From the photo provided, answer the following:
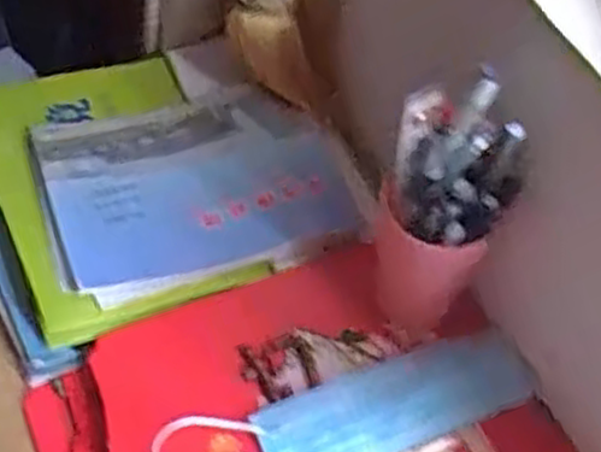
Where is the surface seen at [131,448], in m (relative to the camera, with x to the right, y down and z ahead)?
(-0.101, 0.134, 0.513)

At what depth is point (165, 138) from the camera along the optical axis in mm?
645

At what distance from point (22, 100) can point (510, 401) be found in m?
0.427

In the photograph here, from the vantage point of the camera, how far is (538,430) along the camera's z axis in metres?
0.544

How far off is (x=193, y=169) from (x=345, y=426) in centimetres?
21.8

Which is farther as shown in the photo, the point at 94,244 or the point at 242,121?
the point at 242,121

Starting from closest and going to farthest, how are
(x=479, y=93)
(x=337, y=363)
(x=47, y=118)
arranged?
(x=479, y=93) → (x=337, y=363) → (x=47, y=118)

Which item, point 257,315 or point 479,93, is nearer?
point 479,93

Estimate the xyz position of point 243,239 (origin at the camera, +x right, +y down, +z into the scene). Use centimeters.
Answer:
(-4.0, 0.9, 60.7)

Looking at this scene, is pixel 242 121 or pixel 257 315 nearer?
pixel 257 315

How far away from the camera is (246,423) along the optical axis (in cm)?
53.0

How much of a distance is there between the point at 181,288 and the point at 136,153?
0.116m

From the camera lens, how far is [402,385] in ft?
1.842

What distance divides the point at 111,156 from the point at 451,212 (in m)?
0.269

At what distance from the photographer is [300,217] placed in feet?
2.029

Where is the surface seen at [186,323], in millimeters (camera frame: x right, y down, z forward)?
(-76, 65, 574)

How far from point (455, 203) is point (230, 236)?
0.186m

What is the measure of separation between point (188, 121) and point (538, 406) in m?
0.320

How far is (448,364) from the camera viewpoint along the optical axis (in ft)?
1.875

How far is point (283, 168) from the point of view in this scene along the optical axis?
63.5cm

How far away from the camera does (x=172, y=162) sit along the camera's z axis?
0.636 m

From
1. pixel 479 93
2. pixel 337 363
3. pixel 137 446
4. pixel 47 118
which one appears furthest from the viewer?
pixel 47 118

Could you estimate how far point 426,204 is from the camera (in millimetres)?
483
